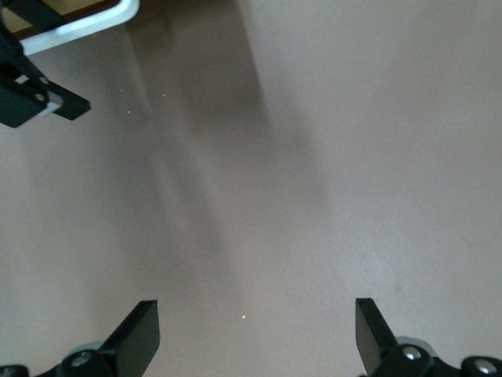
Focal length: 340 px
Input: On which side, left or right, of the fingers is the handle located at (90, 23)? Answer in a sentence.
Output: The lateral correction needed for the handle located at (90, 23) is to the left.
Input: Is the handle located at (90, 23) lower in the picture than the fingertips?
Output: No.
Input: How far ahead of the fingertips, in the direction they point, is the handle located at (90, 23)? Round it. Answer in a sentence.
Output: Ignoring sideways offset, the handle located at (90, 23) is ahead of the fingertips along the gripper's axis by 6 in.
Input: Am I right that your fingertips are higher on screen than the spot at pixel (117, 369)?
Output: Yes.
